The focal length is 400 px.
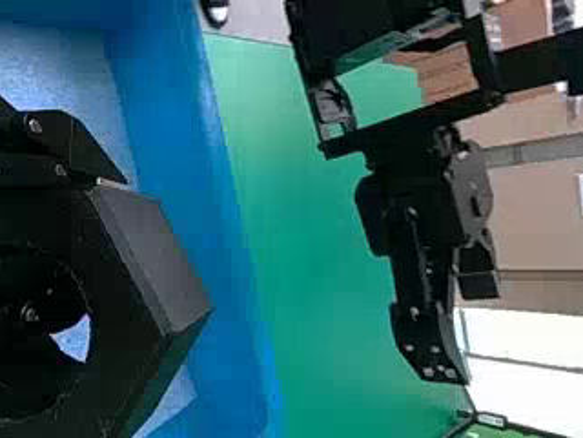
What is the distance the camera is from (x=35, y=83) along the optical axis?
11.62 inches

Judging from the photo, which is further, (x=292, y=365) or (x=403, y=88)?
(x=403, y=88)

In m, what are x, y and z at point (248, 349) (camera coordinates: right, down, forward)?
(-0.034, 0.104, 0.312)

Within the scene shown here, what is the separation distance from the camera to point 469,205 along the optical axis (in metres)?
0.220

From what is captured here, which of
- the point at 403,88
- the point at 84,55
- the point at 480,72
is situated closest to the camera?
the point at 480,72

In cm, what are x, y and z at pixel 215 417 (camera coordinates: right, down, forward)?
(-6.6, 17.3, 33.9)

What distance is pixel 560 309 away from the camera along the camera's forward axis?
214.3 cm

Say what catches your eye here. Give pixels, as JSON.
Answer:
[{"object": "black hexagonal nut", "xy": [150, 263]}]

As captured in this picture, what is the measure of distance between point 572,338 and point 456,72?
1.661 metres

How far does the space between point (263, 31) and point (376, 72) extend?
102.6 cm

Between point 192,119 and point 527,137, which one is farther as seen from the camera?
point 527,137

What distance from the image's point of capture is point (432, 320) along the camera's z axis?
20.6cm

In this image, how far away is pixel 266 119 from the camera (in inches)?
19.32

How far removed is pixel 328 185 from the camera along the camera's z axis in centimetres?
57.9

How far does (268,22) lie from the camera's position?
168.3cm

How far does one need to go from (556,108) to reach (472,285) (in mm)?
2324

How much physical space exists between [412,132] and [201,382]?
283mm

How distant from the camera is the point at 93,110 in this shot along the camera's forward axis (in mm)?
325
